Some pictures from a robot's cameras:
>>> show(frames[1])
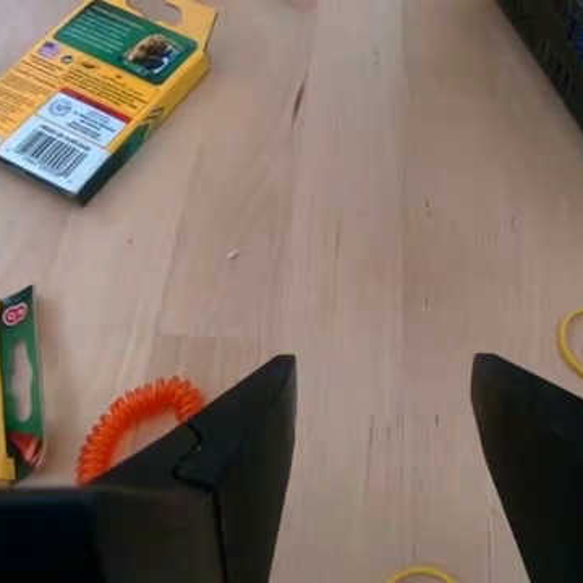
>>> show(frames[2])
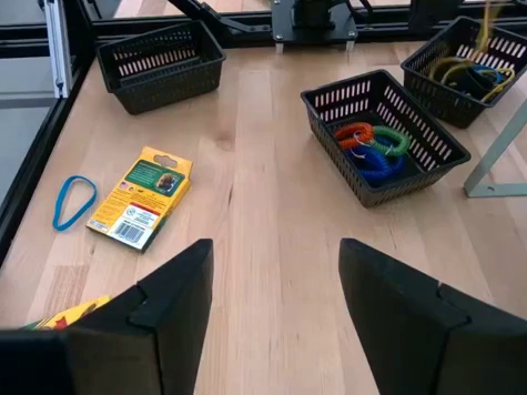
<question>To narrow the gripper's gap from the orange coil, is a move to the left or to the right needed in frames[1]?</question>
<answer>Left</answer>
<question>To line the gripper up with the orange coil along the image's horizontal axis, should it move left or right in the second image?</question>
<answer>Right</answer>
